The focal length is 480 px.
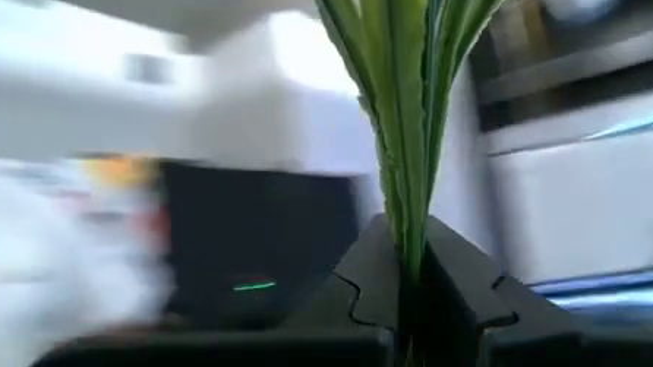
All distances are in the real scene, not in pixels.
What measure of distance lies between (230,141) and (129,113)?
2.267ft

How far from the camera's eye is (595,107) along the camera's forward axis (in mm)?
3067

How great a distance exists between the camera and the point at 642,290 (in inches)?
112.53

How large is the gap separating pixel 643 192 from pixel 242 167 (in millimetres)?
2513

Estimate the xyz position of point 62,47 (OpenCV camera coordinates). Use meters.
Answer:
(-1.635, -0.851, 3.033)

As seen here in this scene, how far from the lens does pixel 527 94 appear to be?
3283 mm

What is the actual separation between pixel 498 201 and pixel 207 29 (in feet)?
8.259

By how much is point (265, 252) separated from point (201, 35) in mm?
1949

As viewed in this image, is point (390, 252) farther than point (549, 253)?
No

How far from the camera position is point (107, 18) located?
3.272 metres

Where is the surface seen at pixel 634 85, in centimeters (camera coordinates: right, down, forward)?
(206.2, -65.2, 295.6)

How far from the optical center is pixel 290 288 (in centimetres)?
268.5

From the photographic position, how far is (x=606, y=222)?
117.54 inches

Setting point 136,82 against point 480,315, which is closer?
point 480,315

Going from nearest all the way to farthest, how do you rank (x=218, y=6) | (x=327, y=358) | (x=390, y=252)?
1. (x=327, y=358)
2. (x=390, y=252)
3. (x=218, y=6)

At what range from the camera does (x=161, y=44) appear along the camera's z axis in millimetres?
3548

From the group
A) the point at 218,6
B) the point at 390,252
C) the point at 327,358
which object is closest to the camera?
the point at 327,358

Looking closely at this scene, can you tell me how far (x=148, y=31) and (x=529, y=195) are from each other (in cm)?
296.7

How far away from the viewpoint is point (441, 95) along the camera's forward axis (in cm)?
9.4

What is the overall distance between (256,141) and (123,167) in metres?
1.358

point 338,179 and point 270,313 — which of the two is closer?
point 270,313

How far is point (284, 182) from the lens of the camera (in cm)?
275.7

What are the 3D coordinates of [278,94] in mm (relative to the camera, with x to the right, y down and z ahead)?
(-314, -610, 3237)
